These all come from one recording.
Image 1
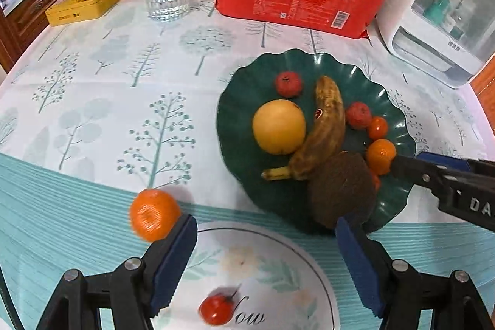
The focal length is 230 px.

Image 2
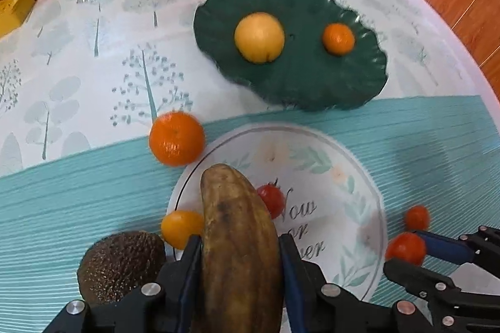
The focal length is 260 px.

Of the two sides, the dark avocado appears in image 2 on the left.
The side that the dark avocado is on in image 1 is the right.
